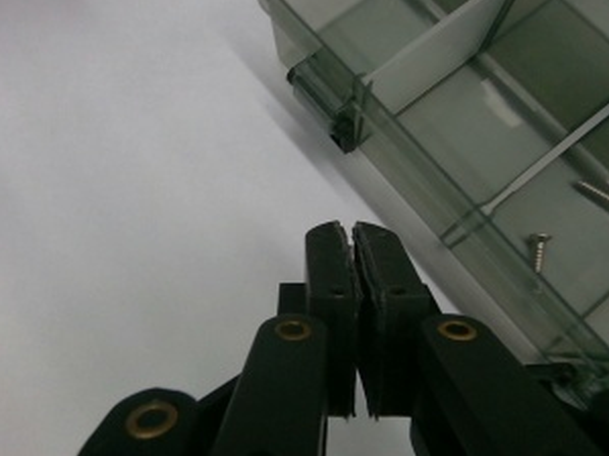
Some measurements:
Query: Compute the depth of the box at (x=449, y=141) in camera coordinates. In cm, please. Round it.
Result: 16 centimeters
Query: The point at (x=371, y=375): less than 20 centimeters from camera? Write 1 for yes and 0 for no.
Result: 1
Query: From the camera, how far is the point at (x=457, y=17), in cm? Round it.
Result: 13 centimeters
